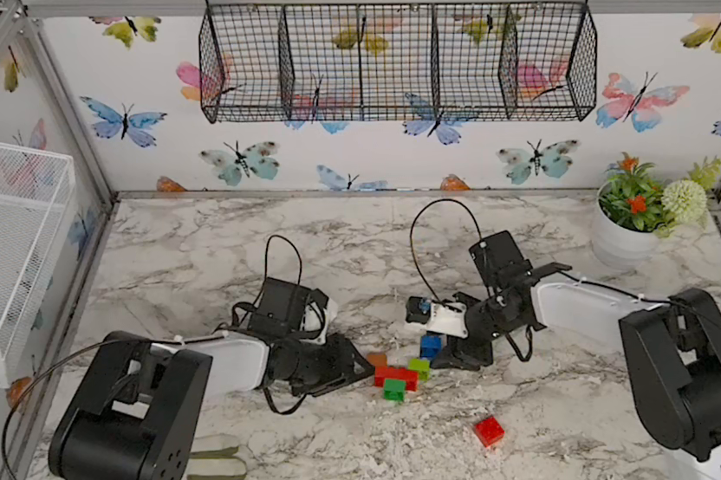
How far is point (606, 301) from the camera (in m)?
0.67
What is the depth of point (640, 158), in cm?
102.6
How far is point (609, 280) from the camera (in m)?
1.11
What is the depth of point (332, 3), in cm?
94.1
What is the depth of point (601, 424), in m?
0.94
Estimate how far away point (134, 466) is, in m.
0.50
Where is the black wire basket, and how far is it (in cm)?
(299, 49), 100.2 cm
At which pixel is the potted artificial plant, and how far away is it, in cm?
(637, 210), 100.8 cm
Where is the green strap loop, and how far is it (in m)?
(210, 478), 0.890 m
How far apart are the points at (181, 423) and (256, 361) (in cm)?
19.2
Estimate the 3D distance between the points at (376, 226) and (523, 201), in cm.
28.3
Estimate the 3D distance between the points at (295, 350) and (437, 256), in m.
0.38
